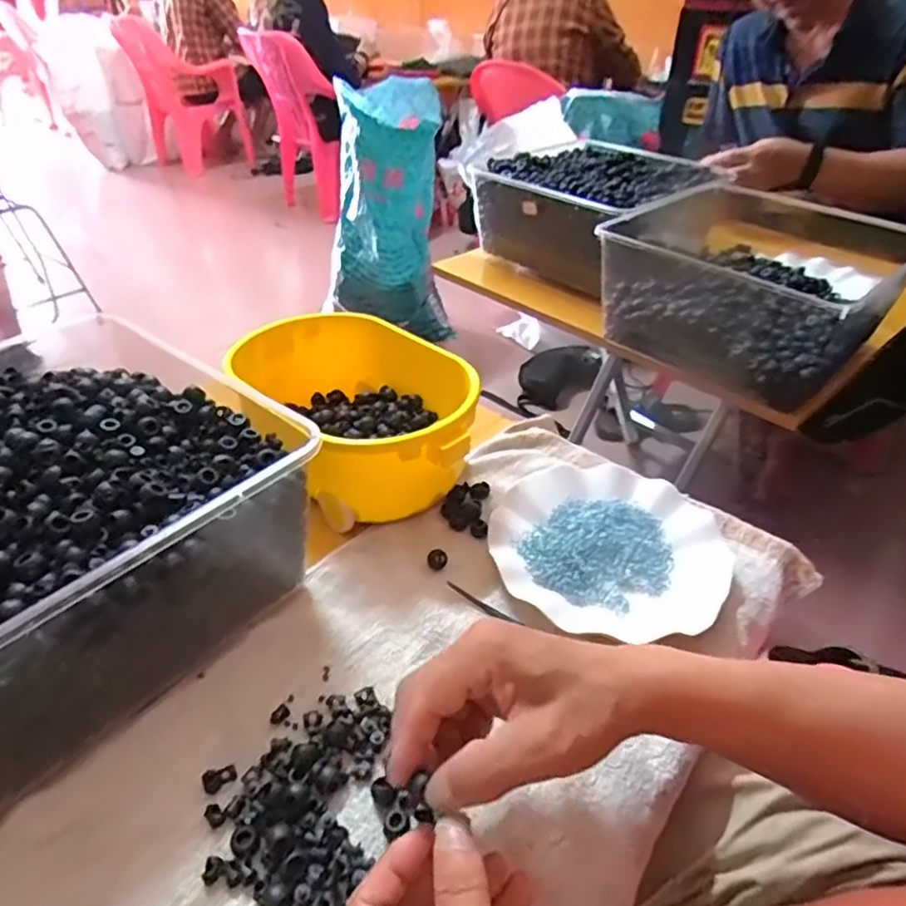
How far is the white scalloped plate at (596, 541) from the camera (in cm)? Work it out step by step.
Endpoints: (490, 552), (733, 553)
Actual size ≈ 19.7 cm
Size in pixels = √((733 - 490)² + (553 - 552)²) = 243 px
Focal length ≈ 650 px
Depth = focal length · actual size / size in pixels = 650 · 19.7 / 243 = 52.7 cm
